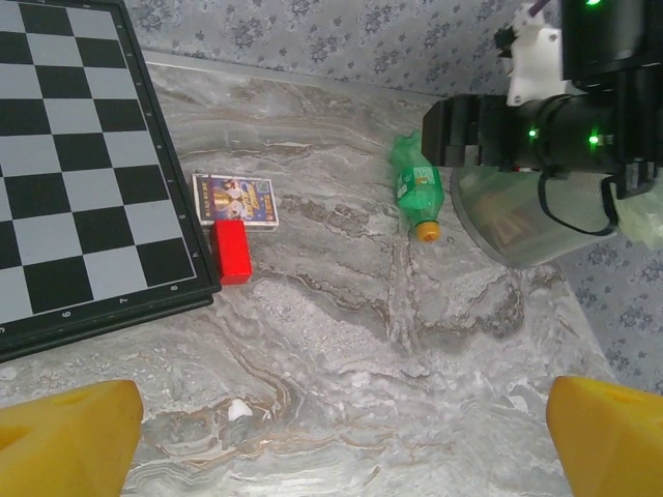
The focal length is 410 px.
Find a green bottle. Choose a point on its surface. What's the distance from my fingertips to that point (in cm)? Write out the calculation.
Where the fingertips would meet: pixel (342, 401), depth ≈ 9.3 cm
Green bottle: pixel (420, 194), depth ≈ 53.1 cm
Ahead = object depth − fingertip depth = 53.1 − 9.3 = 43.8 cm
Right of the fingertips ≈ 10.8 cm
Down from the fingertips ≈ -10.7 cm
Straight-line distance = √(ahead² + right² + down²) = √(43.8² + 10.8² + (-10.7)²) = 46.4 cm
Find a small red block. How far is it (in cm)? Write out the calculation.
Pixel: (229, 233)
Edge pixels: (225, 221), (237, 284)
Span in the image = √((237 − 225)² + (284 − 221)²) = 64 px
Actual span ≈ 6.4 cm
Distance from the camera = focal length × actual span ÷ span in the image = 410 × 6.4 ÷ 64 = 41.0 cm
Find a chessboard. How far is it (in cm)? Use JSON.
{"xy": [105, 253], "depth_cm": 33.3}
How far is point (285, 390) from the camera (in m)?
0.393
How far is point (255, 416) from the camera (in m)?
0.371
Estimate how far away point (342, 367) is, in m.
0.431
